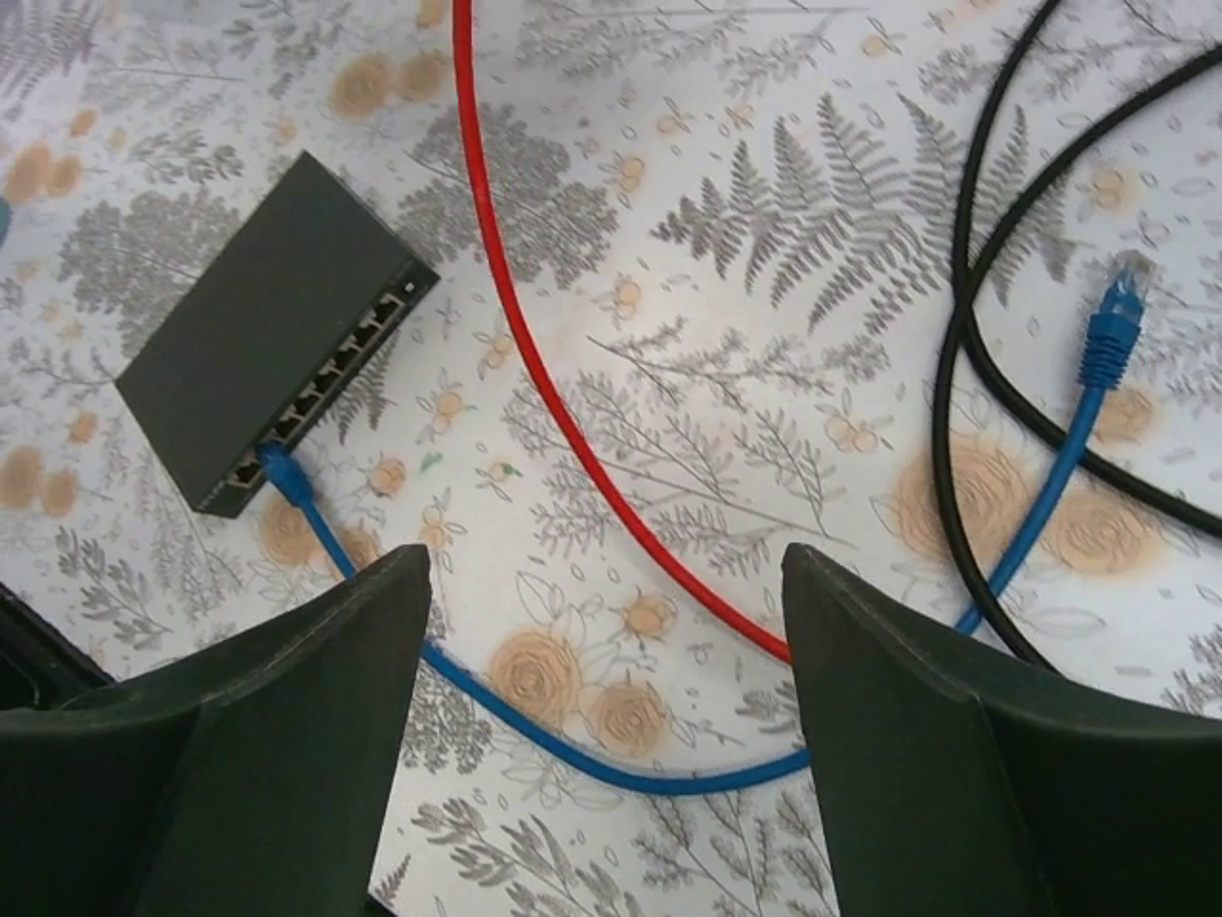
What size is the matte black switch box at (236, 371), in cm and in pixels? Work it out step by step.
Physical size ≈ 15.7 cm
Edge pixels: (161, 460), (371, 214)
Size in pixels = √((371 - 161)² + (460 - 214)²) = 323 px
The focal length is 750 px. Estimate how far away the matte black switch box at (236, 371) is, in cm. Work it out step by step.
Distance from the camera = focal length × physical size / size in pixels = 750 × 15.7 / 323 = 36.5 cm
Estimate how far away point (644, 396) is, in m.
0.30
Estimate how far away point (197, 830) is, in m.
0.07
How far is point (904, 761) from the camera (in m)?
0.09
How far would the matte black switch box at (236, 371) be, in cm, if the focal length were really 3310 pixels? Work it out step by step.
Distance from the camera = focal length × physical size / size in pixels = 3310 × 15.7 / 323 = 160.9 cm
